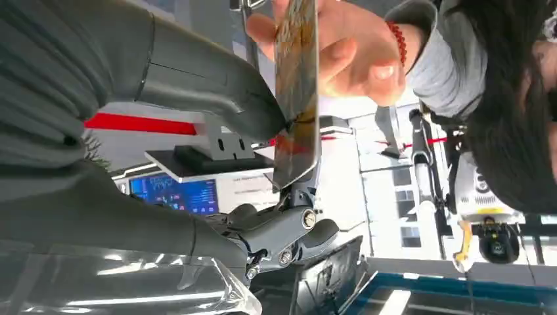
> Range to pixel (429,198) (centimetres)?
166.0 centimetres
